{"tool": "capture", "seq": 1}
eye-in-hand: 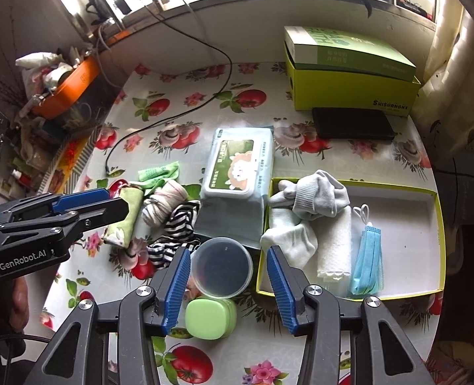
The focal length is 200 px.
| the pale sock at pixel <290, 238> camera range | 22 centimeters. |
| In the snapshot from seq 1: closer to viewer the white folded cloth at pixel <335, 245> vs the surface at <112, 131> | The white folded cloth at pixel <335, 245>. |
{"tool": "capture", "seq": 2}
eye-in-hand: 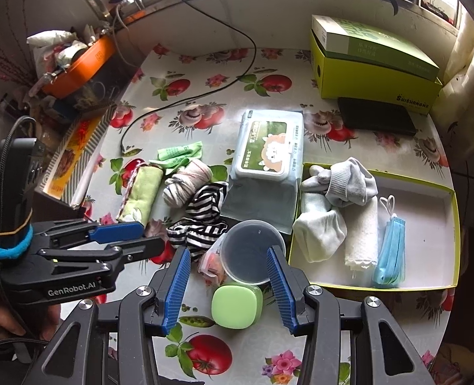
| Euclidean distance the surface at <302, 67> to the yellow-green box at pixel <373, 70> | 19 centimeters. |
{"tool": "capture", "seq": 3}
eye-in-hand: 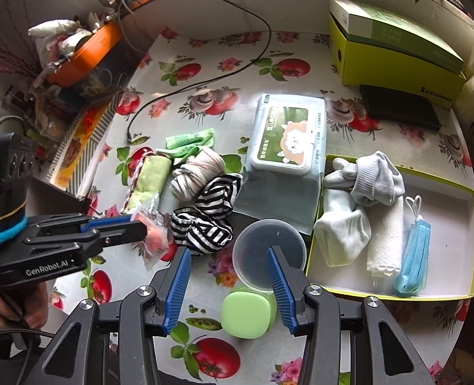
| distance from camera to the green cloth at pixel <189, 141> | 31 centimeters. |
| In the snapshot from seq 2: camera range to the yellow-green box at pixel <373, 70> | 25 centimeters. |
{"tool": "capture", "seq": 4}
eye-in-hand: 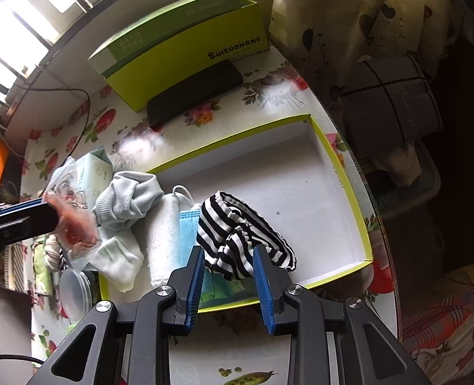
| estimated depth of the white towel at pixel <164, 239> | 19 centimeters. |
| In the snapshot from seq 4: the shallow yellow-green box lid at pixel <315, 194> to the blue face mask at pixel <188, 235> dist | 13 centimeters. |
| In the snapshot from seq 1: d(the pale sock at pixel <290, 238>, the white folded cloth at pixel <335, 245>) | 6 centimeters. |
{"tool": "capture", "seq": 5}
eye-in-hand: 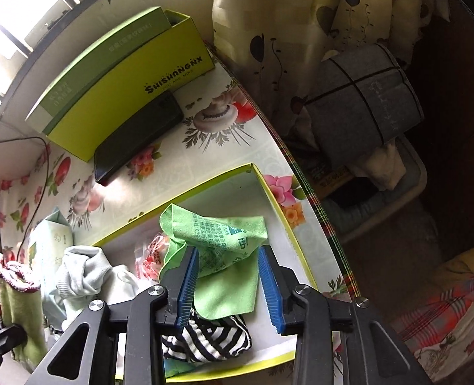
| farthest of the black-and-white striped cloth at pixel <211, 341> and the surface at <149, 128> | The surface at <149, 128>. |
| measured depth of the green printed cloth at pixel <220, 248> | 15 centimeters. |
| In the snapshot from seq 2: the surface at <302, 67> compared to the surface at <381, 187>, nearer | The surface at <381, 187>. |
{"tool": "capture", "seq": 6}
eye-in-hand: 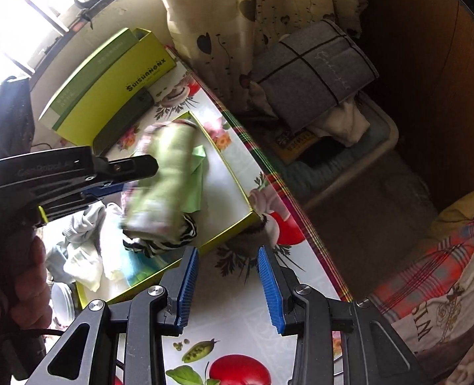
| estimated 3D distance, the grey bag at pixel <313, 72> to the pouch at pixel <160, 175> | 46 centimeters. |
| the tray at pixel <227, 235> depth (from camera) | 18 centimeters. |
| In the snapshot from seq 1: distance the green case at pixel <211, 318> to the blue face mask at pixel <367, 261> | 19 centimeters. |
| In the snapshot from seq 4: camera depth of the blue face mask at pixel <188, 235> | 17 centimeters. |
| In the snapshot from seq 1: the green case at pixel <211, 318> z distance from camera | 19 centimeters. |
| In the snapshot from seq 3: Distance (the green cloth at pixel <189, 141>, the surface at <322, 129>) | 20 centimeters. |
